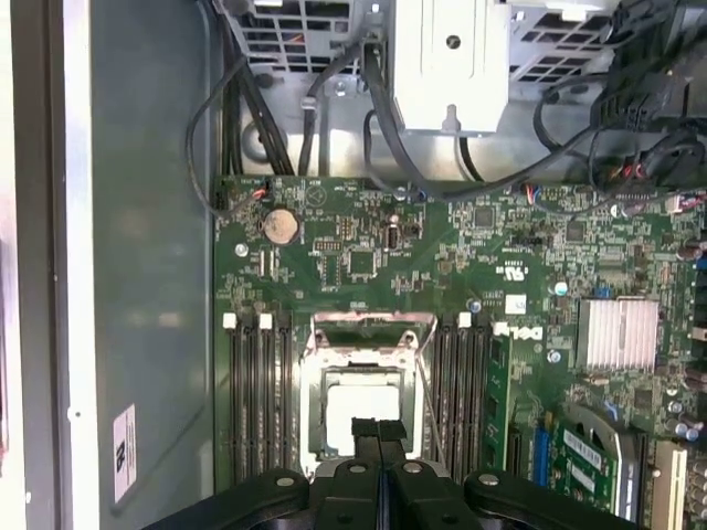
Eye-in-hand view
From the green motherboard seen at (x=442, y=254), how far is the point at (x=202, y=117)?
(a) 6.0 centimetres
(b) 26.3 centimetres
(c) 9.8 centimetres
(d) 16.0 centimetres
(d)
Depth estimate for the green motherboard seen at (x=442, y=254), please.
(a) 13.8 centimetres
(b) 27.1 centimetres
(b)
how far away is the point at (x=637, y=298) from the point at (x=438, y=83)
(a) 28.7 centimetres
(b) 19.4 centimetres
(b)
